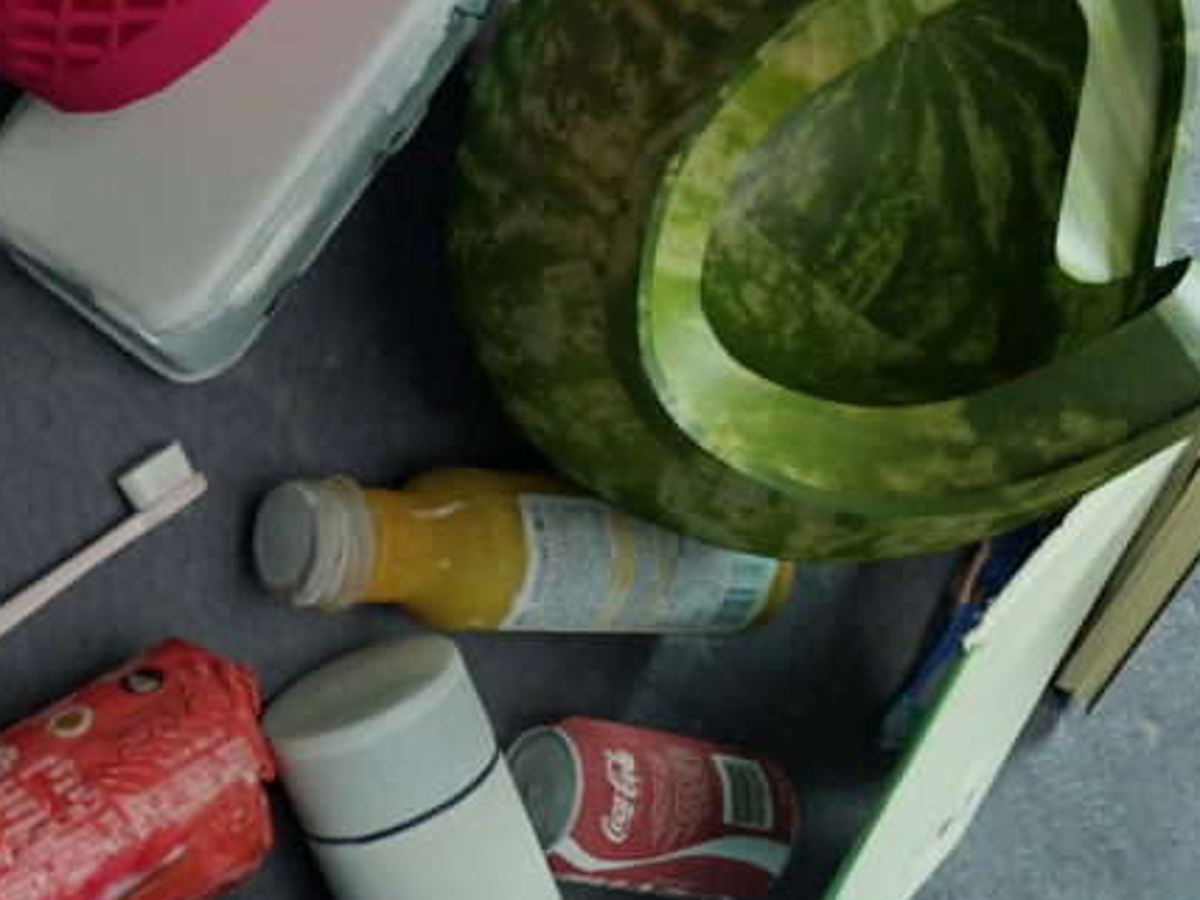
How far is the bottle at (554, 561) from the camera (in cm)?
82.2
